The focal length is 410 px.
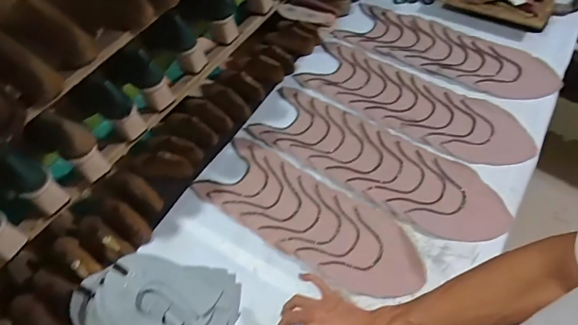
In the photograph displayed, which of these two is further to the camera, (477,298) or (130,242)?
(130,242)

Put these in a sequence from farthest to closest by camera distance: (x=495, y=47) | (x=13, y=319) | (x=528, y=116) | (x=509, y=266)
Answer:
1. (x=495, y=47)
2. (x=528, y=116)
3. (x=13, y=319)
4. (x=509, y=266)

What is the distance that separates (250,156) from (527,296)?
57.2cm

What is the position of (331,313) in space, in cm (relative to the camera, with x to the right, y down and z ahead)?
(6.0, 21.4, 57.8)

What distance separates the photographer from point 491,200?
2.526ft

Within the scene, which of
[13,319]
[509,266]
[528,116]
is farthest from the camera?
[528,116]

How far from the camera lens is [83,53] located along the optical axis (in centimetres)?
61.1

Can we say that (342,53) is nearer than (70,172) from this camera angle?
No

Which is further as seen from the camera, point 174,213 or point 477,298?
point 174,213

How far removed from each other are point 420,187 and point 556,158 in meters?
1.280

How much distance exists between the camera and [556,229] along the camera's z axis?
1619 mm

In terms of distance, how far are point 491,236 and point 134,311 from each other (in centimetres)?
61.8

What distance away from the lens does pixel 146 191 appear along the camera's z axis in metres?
0.790

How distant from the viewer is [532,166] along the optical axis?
805 millimetres

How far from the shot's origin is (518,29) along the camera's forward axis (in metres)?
1.010

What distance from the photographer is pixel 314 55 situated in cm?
102.7

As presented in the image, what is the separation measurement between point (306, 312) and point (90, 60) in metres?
0.492

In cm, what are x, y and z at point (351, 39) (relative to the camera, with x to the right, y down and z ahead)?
(16.2, -31.8, 105.0)

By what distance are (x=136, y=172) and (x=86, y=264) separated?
7.71 inches

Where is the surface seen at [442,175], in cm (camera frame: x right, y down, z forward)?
(30.4, 2.5, 80.5)

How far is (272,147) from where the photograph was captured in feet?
2.880

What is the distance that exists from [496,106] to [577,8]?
45.1cm

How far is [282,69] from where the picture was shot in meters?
0.988
